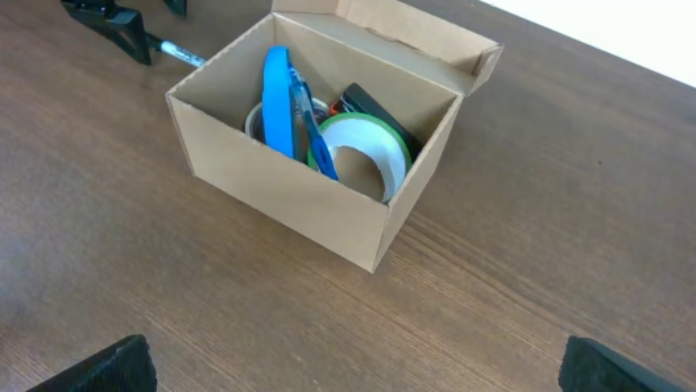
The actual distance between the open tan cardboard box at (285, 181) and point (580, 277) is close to 27.4 cm.
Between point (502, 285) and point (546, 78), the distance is 30.1 cm.
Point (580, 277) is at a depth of 37.4 cm.
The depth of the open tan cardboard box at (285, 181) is 32.3 cm.
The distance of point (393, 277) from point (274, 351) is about 11.3 cm.
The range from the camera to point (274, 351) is 32.2 cm.
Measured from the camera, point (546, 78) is 52.8 cm away.
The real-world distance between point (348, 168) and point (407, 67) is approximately 10.8 cm.
